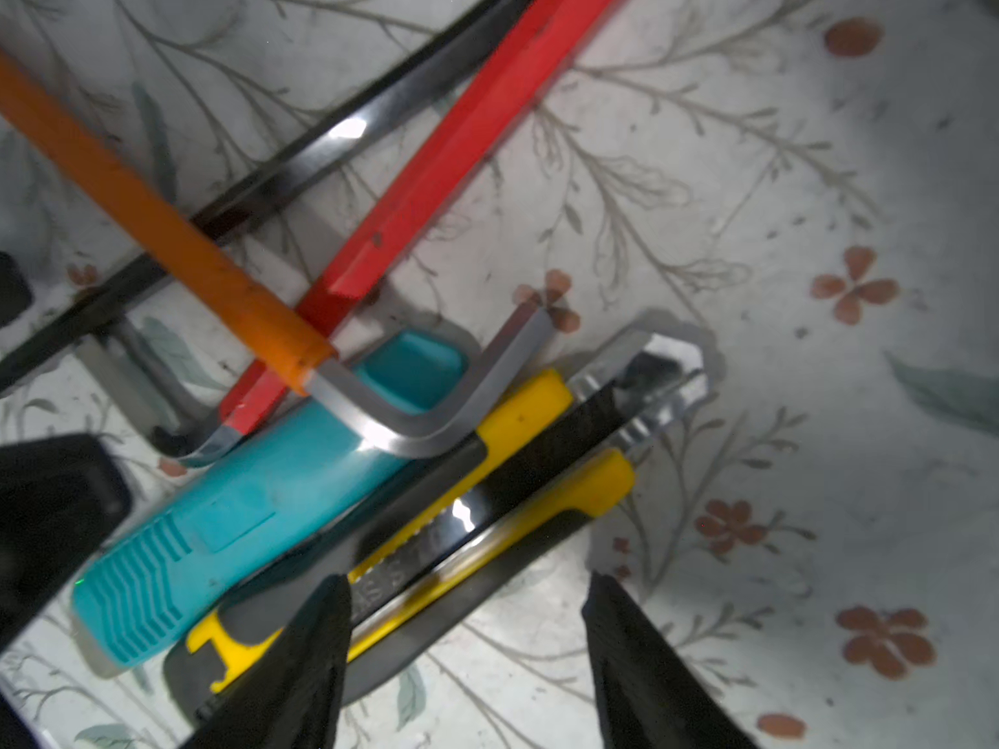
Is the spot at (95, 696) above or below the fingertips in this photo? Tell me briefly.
In the photo, the spot at (95, 696) is below the fingertips.

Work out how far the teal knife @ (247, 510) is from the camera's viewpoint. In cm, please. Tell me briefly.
10.8 cm from the camera.

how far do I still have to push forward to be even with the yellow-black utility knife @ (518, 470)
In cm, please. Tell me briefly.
Close to 0.8 cm.

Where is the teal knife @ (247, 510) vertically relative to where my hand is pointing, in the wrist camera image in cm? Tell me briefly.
Should be 0.6 cm up.

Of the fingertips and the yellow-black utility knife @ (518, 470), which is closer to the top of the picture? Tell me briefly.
The yellow-black utility knife @ (518, 470) is closer to the top edge than the fingertips.

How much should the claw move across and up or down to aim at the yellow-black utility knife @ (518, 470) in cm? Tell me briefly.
1.1 cm to the right and 2.6 cm up.

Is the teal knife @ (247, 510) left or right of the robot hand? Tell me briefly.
For the teal knife @ (247, 510), it's left.

